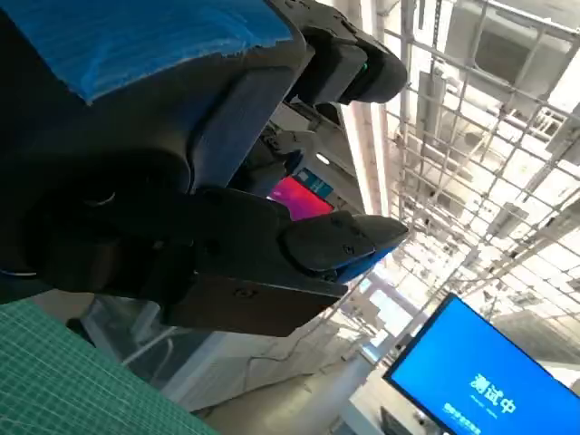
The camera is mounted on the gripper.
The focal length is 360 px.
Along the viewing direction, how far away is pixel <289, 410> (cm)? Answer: 228.2 centimetres
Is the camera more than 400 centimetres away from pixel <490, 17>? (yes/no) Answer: no
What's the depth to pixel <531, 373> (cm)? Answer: 103.8 centimetres
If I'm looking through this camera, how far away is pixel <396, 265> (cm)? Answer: 396.3 centimetres
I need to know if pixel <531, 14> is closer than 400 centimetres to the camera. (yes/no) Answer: yes
